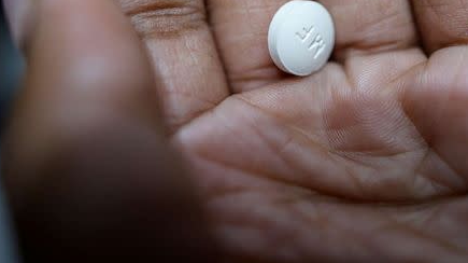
To grasp the white pill @ (301, 37), what opening width is needed?
[1] 1.1 cm [2] 2.4 cm [3] 5.2 cm
Answer: 1
Work out how far the white pill @ (301, 37) is from the camera's viewpoint.
[1] 8.2 cm [2] 11.8 cm
Answer: 2
